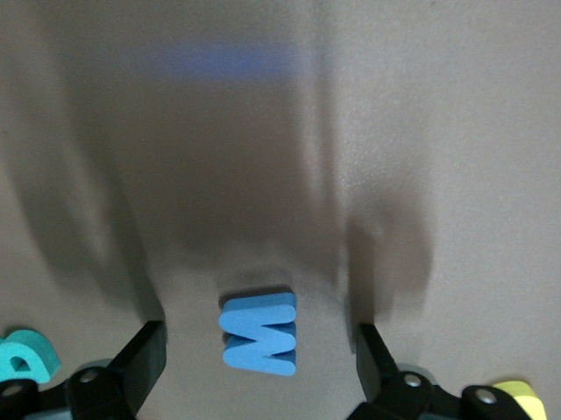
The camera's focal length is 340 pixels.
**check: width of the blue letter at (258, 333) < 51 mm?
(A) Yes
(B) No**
(A)

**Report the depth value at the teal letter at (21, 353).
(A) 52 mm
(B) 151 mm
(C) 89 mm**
(B)

